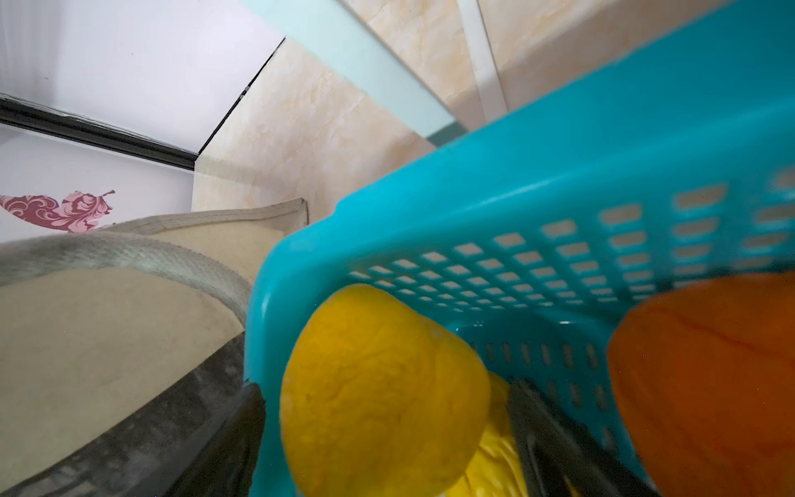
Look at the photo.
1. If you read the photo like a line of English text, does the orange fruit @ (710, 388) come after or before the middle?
after
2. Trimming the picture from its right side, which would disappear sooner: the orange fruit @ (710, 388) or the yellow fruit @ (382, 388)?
the orange fruit
